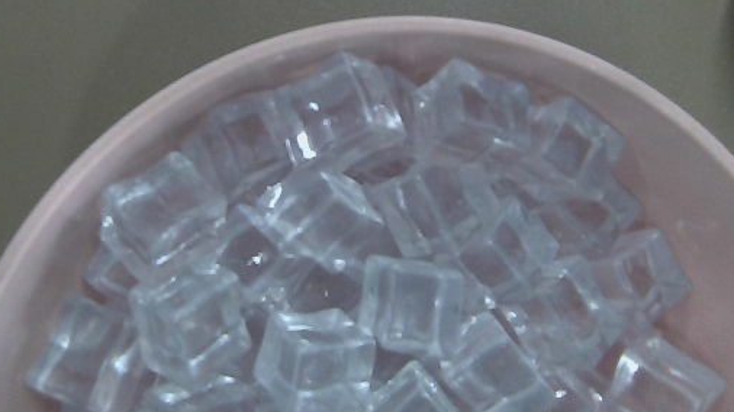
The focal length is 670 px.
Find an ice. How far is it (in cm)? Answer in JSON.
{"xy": [314, 366], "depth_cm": 16.5}
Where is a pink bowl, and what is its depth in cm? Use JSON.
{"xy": [697, 193], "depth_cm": 17.4}
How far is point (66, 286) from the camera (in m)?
0.170
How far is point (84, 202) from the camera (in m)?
0.169
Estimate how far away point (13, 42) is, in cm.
23.5
